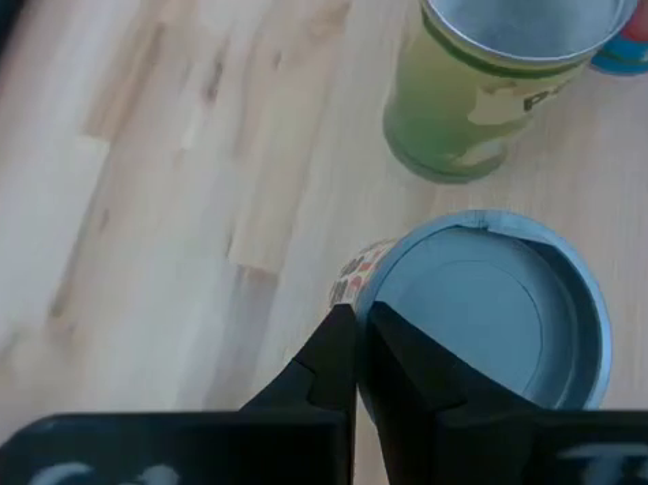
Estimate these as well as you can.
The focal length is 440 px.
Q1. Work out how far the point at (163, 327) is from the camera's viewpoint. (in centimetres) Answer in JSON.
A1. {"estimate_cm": 25.1}

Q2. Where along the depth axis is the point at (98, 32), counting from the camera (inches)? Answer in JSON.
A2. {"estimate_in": 11.7}

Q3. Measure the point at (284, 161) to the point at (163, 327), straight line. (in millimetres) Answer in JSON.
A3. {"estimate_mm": 122}

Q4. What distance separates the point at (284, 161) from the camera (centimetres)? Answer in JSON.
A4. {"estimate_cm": 27.3}

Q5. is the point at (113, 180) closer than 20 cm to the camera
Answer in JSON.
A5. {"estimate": false}

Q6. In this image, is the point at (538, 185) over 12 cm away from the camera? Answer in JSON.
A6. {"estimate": true}

